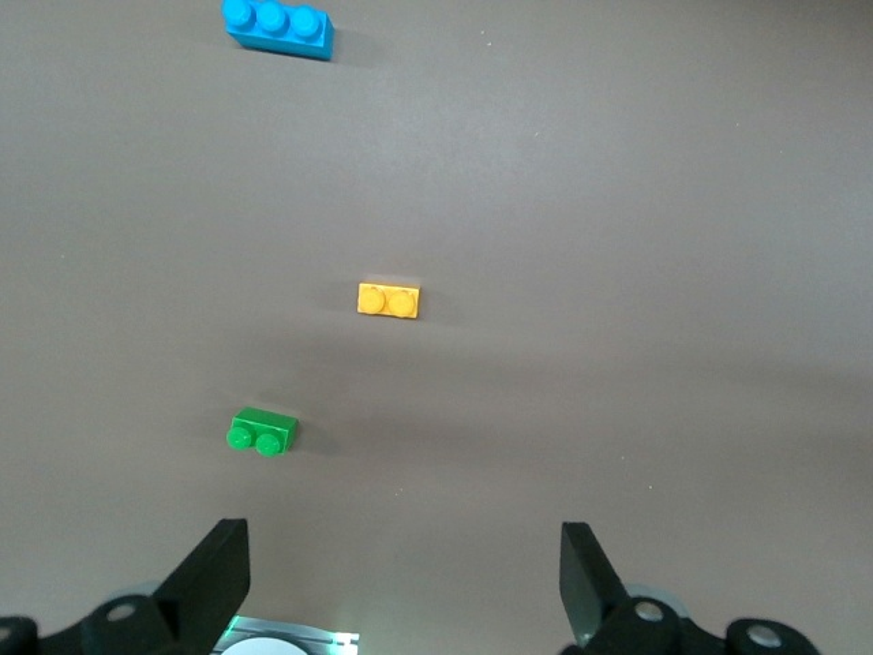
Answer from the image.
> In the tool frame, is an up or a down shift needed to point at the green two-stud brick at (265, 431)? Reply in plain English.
Move down.
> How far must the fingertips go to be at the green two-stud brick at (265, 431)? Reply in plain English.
44.8 cm from the fingertips.
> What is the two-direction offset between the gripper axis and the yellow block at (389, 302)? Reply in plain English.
Shift 4.3 cm left and 6.1 cm up.
